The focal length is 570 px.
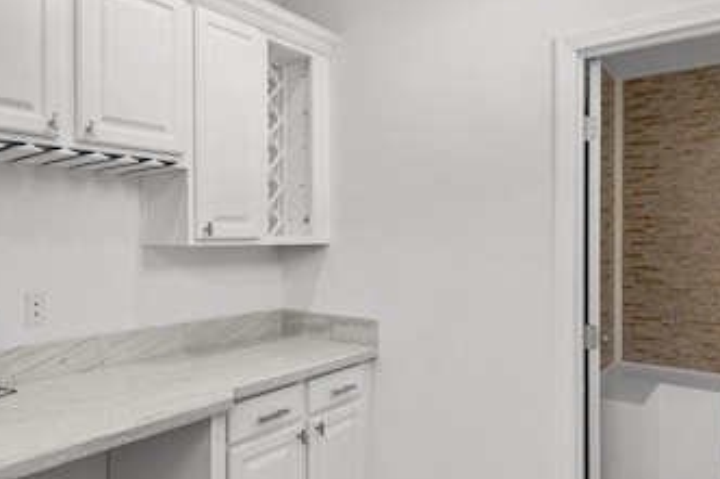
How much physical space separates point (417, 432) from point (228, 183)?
1348 millimetres

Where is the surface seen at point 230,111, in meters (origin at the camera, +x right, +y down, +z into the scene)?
(-0.54, -0.53, 2.30)

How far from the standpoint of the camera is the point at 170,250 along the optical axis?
94.3 inches

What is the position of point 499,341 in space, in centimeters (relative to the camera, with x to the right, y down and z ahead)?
(53, 40, 234)

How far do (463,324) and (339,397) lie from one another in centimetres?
61

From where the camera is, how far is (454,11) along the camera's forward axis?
2.44 metres

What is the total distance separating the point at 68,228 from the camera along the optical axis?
6.60 feet

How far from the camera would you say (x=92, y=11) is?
1.76 m

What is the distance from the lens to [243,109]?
2359 mm

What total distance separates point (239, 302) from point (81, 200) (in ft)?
3.08

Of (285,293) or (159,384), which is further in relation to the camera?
(285,293)

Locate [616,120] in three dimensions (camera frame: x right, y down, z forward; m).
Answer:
(1.53, -0.73, 3.67)

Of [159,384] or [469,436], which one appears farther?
[469,436]

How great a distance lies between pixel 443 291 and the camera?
2.48 metres

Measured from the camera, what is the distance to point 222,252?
8.63 feet

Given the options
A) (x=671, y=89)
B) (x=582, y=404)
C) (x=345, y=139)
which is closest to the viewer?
(x=582, y=404)

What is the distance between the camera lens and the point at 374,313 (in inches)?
106

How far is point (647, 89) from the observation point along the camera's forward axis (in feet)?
12.2

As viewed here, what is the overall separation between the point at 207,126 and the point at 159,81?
274 millimetres

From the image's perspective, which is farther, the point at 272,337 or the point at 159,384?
the point at 272,337

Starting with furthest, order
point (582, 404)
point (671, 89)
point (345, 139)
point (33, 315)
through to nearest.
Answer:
point (671, 89), point (345, 139), point (582, 404), point (33, 315)

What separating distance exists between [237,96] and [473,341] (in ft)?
4.59

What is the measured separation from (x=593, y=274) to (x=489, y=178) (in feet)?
1.72
